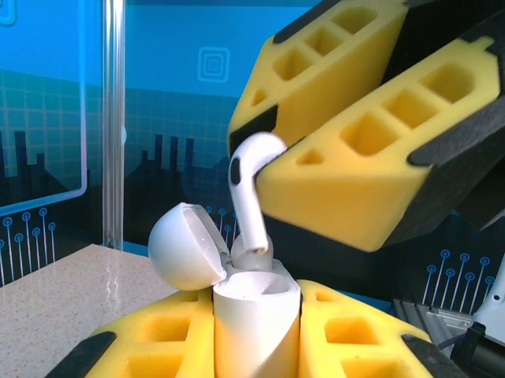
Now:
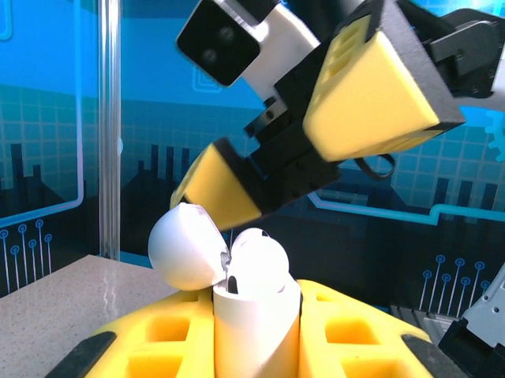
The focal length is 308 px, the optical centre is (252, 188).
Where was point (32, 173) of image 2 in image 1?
[36, 161]
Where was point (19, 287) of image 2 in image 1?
[23, 274]
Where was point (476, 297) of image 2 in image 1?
[481, 293]
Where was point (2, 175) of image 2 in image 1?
[6, 162]
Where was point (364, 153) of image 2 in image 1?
moved
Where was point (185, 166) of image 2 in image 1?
[189, 156]
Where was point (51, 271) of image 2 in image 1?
[55, 259]
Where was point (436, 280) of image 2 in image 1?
[440, 275]
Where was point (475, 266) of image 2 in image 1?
[480, 261]
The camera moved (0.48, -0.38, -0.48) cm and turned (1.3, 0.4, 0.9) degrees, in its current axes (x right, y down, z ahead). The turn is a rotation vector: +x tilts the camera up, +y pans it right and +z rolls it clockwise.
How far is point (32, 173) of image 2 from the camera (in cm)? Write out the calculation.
Match in image 1: (36, 161)
Lens distortion: small
Corrected for the turn = (36, 161) rotated by (-1.3, -0.4, -0.9) degrees = (33, 171)
Shift in y = 171 - 173 = -2 px, too small to triangulate
Estimated depth ≈ 61.9 cm
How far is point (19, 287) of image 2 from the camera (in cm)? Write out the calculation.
Match in image 1: (23, 274)
Lens distortion: small
Corrected for the turn = (23, 274) rotated by (-1.3, -0.4, -0.9) degrees = (20, 286)
Shift in x = 20 - 19 = 1 px, too small to triangulate
Estimated depth ≈ 62.2 cm
